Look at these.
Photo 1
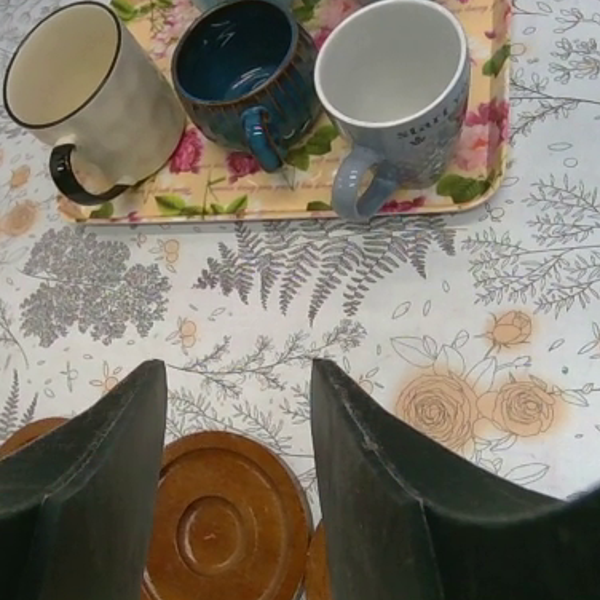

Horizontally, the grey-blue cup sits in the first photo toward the right.
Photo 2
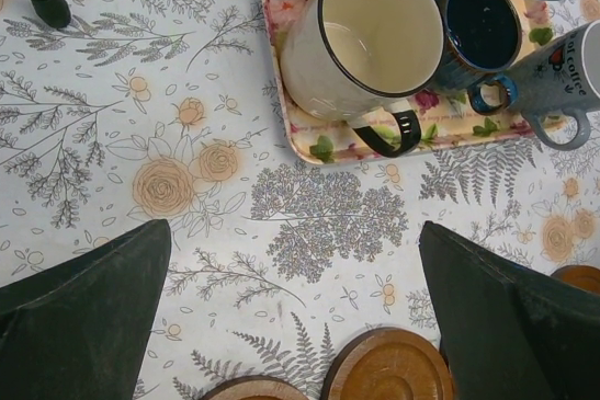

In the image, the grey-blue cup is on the right.
